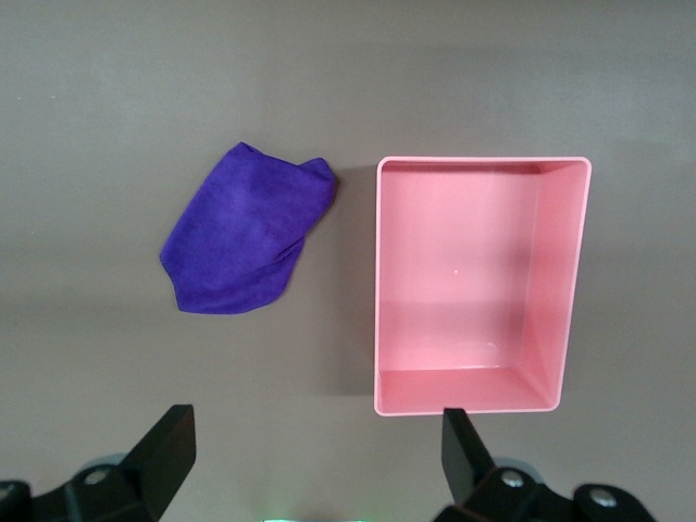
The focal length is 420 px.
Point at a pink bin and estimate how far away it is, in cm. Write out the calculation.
Pixel: (480, 234)
Edge pixels: (376, 285), (573, 287)
Apparent size = sqrt((573 - 376)^2 + (287 - 285)^2) = 197 px
Actual size ≈ 24.8 cm
Distance = focal length * actual size / apparent size = 420 * 24.8 / 197 = 52.9 cm
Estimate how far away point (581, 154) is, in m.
0.559
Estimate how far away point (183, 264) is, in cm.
57.6
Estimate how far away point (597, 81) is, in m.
0.537
